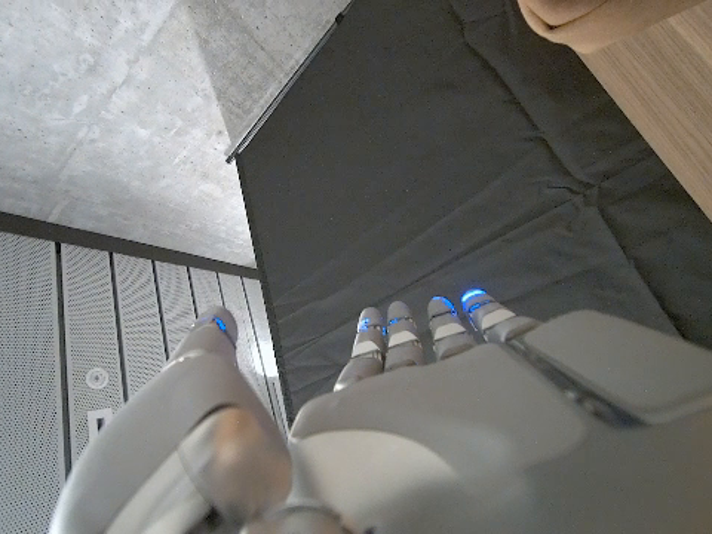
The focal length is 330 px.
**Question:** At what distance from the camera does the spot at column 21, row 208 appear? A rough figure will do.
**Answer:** Close to 108 cm.

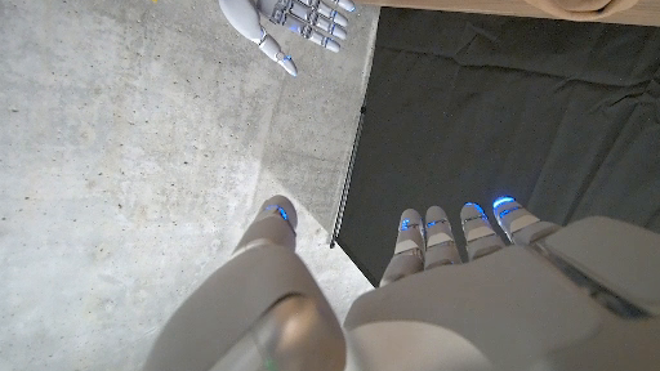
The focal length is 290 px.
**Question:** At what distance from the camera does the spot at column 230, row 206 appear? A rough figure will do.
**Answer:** Close to 104 cm.

